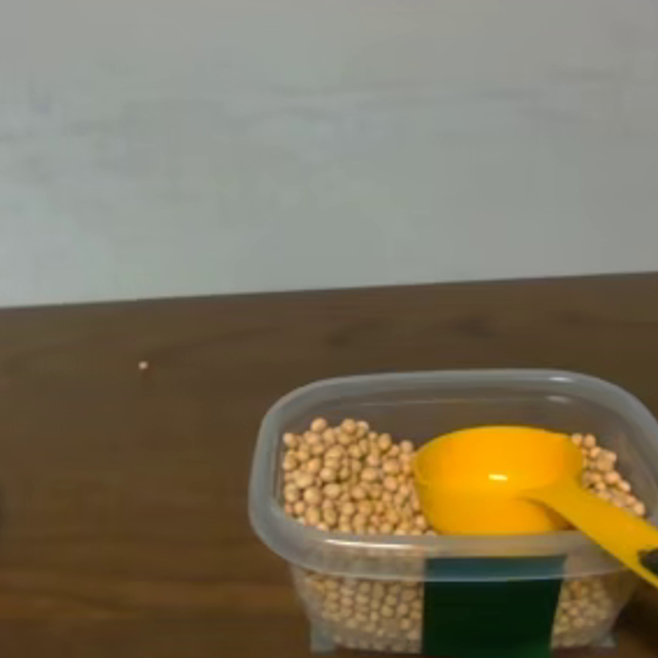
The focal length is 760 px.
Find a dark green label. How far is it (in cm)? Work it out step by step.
Location: (487, 617)
Edges: (424, 608), (553, 613)
Size in pixels = sqrt((553 - 424)^2 + (613 - 608)^2) = 129 px
Real size: about 4.4 cm
Depth = focal length * real size / size in pixels = 760 * 4.4 / 129 = 25.9 cm
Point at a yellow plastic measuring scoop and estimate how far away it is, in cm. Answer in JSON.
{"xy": [494, 471], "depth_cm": 30.6}
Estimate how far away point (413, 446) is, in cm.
34.0
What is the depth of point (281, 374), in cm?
50.2
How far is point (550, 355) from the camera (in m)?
0.49
